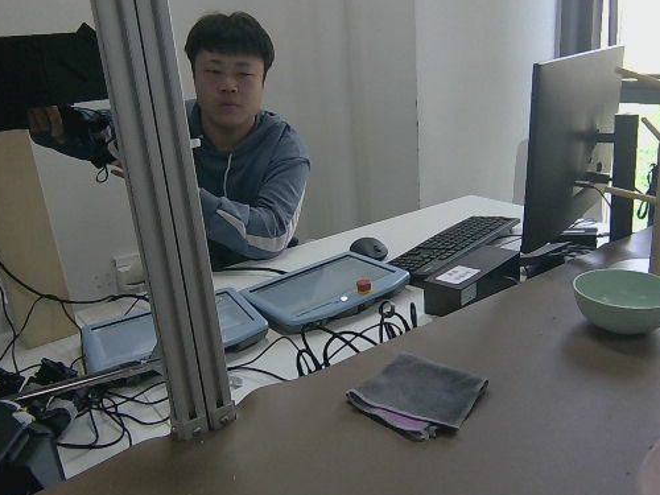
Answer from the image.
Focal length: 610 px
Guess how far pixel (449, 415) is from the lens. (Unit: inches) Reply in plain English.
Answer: It's 26.2 in away.
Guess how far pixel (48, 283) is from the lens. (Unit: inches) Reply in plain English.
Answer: It's 44.2 in away.
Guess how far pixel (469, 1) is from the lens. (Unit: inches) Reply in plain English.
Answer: It's 96.1 in away.
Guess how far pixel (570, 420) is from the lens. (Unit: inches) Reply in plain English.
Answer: It's 25.7 in away.
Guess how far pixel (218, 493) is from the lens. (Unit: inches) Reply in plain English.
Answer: It's 23.3 in away.
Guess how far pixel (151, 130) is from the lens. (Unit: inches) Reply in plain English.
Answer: It's 22.2 in away.
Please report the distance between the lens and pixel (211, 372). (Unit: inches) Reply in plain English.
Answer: I'd say 26.1 in.
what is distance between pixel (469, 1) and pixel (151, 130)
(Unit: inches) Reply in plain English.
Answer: It's about 86.1 in.
